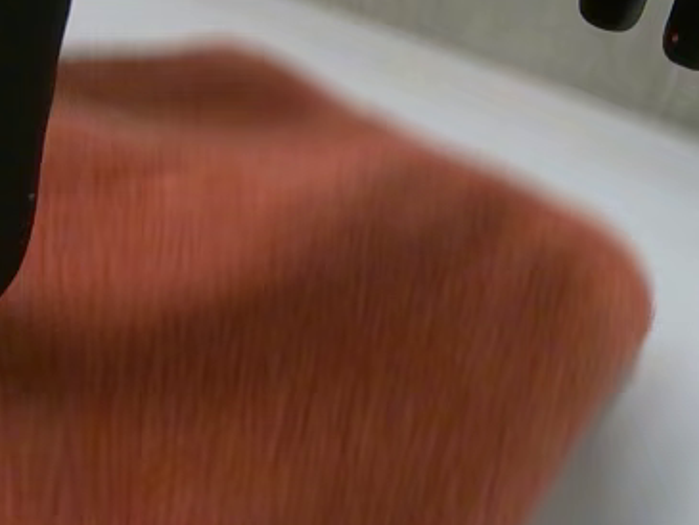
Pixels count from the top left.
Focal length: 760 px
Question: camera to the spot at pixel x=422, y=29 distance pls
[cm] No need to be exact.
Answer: 73 centimetres

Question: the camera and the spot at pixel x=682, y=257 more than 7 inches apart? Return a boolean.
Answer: True

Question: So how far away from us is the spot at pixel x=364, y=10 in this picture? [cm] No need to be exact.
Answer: 76 centimetres

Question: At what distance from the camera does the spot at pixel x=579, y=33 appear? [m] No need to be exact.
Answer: 0.63 metres

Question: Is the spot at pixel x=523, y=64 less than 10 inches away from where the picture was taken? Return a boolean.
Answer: False

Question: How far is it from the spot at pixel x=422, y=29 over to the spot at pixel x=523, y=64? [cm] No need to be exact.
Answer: 11 centimetres

